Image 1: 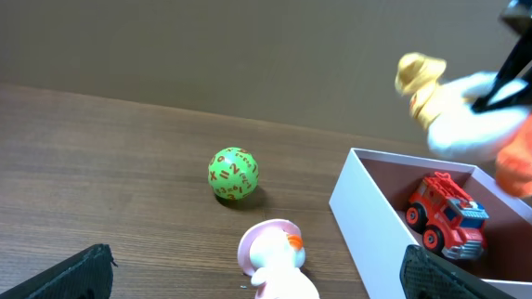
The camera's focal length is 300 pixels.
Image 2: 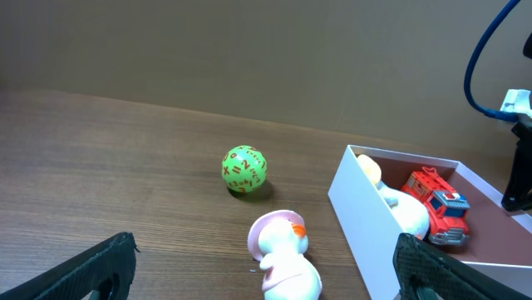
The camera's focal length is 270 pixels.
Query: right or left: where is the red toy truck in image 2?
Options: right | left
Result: right
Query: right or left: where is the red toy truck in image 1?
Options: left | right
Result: right
